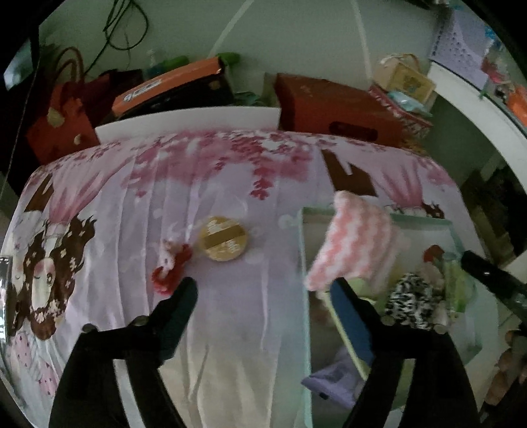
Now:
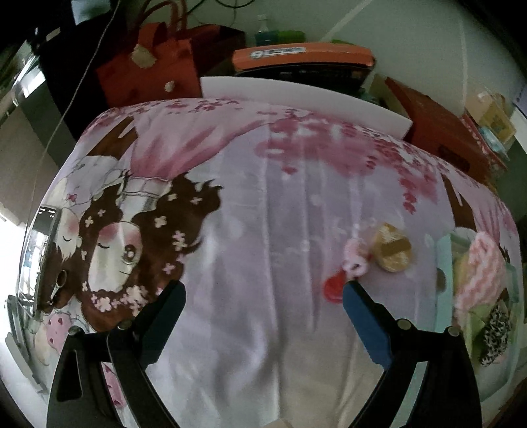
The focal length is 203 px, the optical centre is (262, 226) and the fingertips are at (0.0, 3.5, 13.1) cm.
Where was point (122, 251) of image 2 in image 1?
[46, 278]
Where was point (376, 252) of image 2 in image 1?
[200, 245]
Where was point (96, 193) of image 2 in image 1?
[30, 240]
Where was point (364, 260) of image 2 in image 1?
[170, 255]
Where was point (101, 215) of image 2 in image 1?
[34, 256]
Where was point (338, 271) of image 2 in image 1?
[157, 267]
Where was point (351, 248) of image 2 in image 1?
[164, 246]
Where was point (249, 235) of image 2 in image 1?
[107, 252]
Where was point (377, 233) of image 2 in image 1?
[204, 228]
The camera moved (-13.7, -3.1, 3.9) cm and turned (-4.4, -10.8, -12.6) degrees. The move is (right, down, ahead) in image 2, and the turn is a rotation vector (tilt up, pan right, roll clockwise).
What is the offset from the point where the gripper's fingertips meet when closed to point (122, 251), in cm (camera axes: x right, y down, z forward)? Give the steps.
Same point in image 1: (46, 278)
Lens distortion: too large to triangulate
Depth: about 17.2 cm
Right of the camera: about -14.4 cm
Down from the camera: about 2.5 cm
From the fingertips = (right, down, depth) - fingertips = (-14.4, 2.5, 17.2) - (0.0, 3.5, 13.1) = (-14.4, -1.0, 4.1) cm
Between the fingers? no
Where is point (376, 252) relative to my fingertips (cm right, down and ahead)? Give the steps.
Same point in image 1: (200, 245)
Lens distortion: too large to triangulate
Depth: about 17.4 cm
Right of the camera: about 11.1 cm
Down from the camera: about 2.5 cm
From the fingertips = (right, down, depth) - fingertips = (11.1, 2.5, 17.4) - (0.0, 3.5, 13.1) = (11.1, -1.0, 4.3) cm
Between the fingers? no
